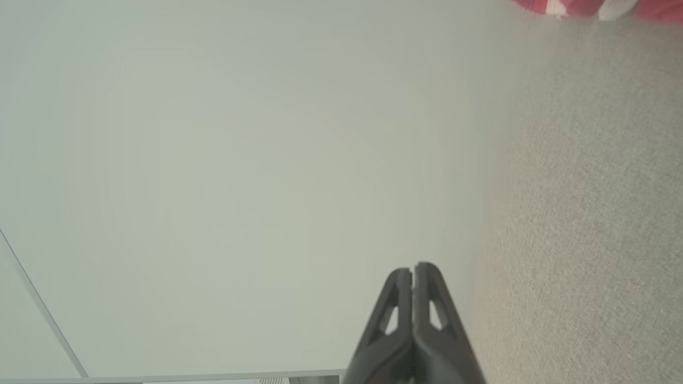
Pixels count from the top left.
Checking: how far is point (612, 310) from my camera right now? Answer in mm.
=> The camera is 191 mm from point (612, 310).
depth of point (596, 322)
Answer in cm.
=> Roughly 20.6 cm from the viewpoint.
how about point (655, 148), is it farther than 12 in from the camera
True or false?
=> false
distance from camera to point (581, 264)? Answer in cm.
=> 22.1 cm or so.
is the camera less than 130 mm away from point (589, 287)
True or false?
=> false
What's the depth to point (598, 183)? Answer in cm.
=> I'd estimate 20.2 cm.
